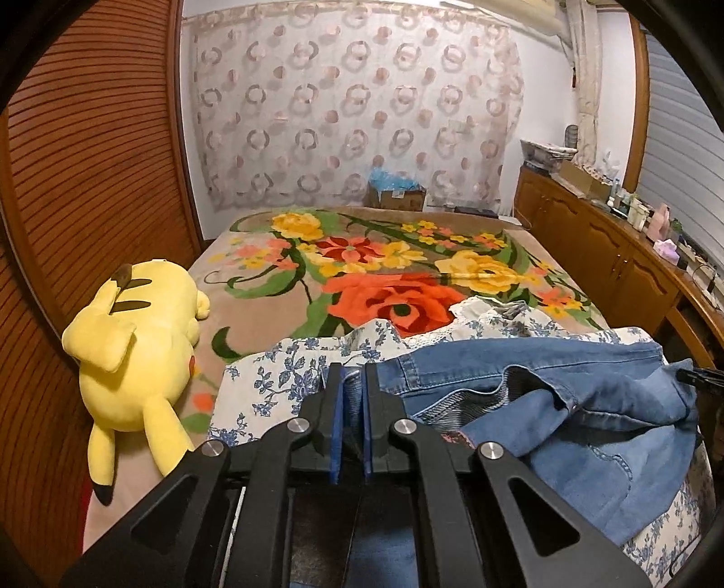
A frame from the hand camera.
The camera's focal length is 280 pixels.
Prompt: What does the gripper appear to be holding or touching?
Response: Blue denim fabric

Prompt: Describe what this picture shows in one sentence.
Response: A gripper reaches over a bed with a colorful floral blanket, a blue denim garment and a yellow plush toy, in a room with wooden furniture.

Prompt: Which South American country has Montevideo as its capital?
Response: Uruguay

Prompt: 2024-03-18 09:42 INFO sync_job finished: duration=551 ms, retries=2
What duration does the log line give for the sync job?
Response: The sync job's duration was 551 ms.

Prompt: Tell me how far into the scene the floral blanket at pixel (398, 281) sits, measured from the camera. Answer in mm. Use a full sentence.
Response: The z-distance from the camera to the floral blanket at pixel (398, 281) is 734 millimetres.

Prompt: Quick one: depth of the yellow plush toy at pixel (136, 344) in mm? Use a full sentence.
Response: Measured from the camera, the yellow plush toy at pixel (136, 344) is 337 millimetres away.

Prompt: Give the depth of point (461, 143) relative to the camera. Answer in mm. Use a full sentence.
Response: In this image, the depth of point (461, 143) is roughly 1547 millimetres.

